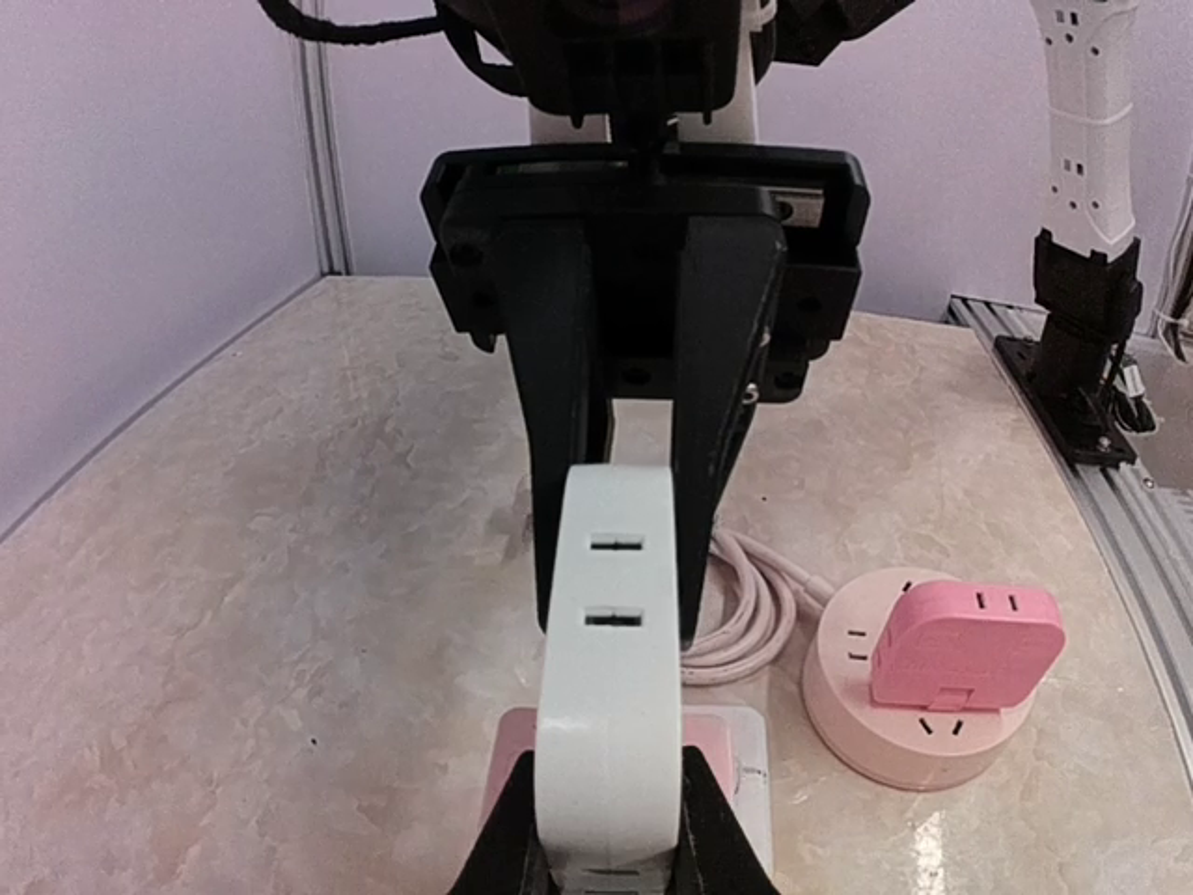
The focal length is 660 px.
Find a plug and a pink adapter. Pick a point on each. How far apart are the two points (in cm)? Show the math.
Plug: pixel (606, 688), depth: about 7.0 cm
Pink adapter: pixel (970, 644), depth: about 18.8 cm
Offset across the image: about 12.8 cm
Depth offset = 18.8 - 7.0 = 11.8 cm
Straight-line distance = sqrt(offset across the image^2 + depth offset^2) = sqrt(12.8^2 + 11.8^2) = 17.4 cm
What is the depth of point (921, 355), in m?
0.529
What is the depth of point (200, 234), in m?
0.538
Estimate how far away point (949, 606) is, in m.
0.185
